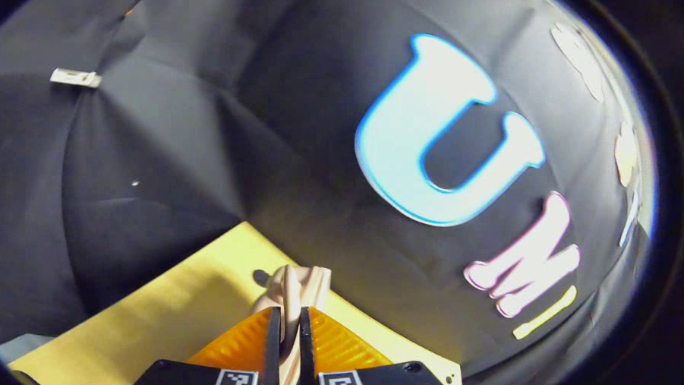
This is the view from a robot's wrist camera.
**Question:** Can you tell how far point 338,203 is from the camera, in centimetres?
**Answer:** approx. 48.1 centimetres

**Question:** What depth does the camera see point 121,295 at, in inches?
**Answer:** approx. 20.7 inches

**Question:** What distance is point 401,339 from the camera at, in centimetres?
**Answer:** approx. 67.1 centimetres

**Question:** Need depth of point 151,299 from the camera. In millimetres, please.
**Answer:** approx. 274 millimetres

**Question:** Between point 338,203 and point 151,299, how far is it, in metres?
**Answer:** approx. 0.401 metres

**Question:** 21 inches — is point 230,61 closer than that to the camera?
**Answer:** yes

